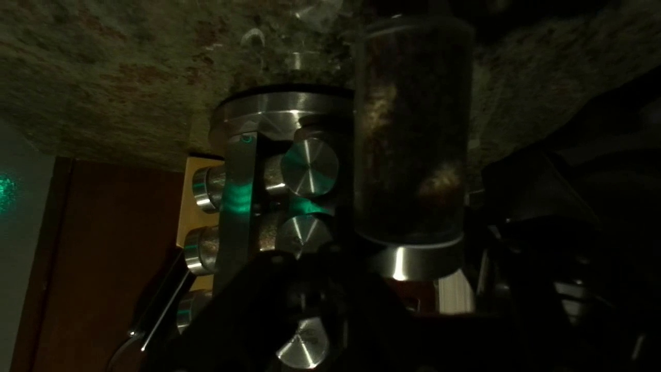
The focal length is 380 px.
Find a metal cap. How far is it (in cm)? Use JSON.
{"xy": [311, 163], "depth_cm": 27.7}
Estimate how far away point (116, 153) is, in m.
0.484
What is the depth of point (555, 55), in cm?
25.2
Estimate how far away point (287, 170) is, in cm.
28.4
